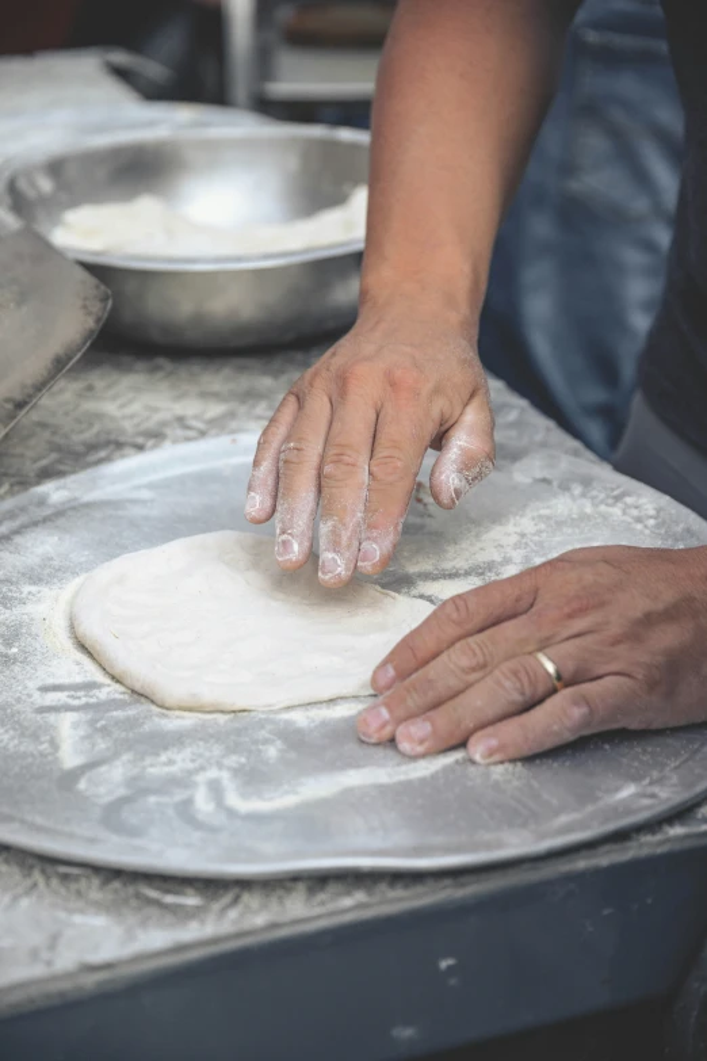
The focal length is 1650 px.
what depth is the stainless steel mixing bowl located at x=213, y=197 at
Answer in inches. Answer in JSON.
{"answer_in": 54.2}
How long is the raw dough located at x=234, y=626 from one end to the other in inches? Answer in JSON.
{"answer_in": 7.0}
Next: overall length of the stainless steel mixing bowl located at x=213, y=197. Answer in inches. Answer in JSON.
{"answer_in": 11.2}
